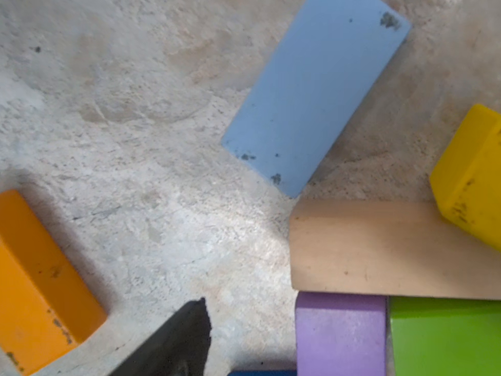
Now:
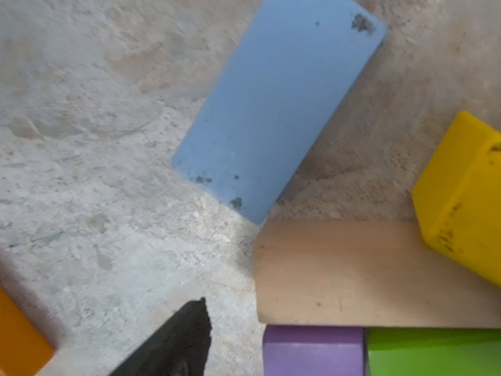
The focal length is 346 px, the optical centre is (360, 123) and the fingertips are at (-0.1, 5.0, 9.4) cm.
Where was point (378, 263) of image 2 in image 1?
[400, 236]
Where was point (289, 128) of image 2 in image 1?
[324, 112]
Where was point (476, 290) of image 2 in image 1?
[488, 262]
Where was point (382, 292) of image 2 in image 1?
[404, 263]
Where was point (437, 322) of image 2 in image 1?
[453, 293]
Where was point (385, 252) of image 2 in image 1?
[406, 226]
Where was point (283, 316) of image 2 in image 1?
[314, 283]
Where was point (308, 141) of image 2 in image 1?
[338, 127]
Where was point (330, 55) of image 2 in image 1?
[359, 50]
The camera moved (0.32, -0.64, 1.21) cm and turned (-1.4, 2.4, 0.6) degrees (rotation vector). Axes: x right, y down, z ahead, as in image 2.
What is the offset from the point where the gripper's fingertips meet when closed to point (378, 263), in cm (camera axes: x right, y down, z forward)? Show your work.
In image 1: (400, 236)
Lens distortion: small
Corrected for the turn = (400, 236) rotated by (1.4, -2.4, -0.6) degrees = (386, 226)
Shift in y = 226 − 263 = -37 px
Pixels from centre = 226 − 123 = 103 px
Depth = (focal length × move down − pixels from centre × move ahead) ÷ shift = (346 × (-0.64) − 103 × 1.21) ÷ (-37) = (-221.44 − 124.63) ÷ (-37) = -346.07 ÷ (-37) = 9.4 cm
Right of the camera ≈ 0.5 cm
Down from the camera ≈ 3.5 cm
Offset = (right, down, depth) − fingertips = (0.5, 3.5, 9.4) − (-0.1, 5.0, 9.4) = (0.6, -1.5, 0.0) cm
Between the fingers? maybe
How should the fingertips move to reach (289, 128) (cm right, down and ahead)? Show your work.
In image 1: (324, 112)
Lens distortion: small
Corrected for the turn = (324, 112) rotated by (1.4, -2.4, -0.6) degrees = (309, 104)
Shift in y = 104 − 128 = -24 px
Pixels from centre = 104 − 123 = -19 px
Depth = (focal length × move down − pixels from centre × move ahead) ÷ shift = (346 × (-0.64) − (-19) × 1.21) ÷ (-24) = (-221.44 − (-22.99)) ÷ (-24) = -198.45 ÷ (-24) = 8.3 cm
Right of the camera = (x − centre x) × depth ÷ focal length = (289 − 360) × 8.3 ÷ 346 = -1.7 cm
Down from the camera = (y − centre y) × depth ÷ focal length = (128 − 123) × 8.3 ÷ 346 = 0.1 cm
Offset = (right, down, depth) − fingertips = (-1.7, 0.1, 8.3) − (-0.1, 5.0, 9.4) = (-1.6, -4.9, -1.1) cm
Between the fingers? no
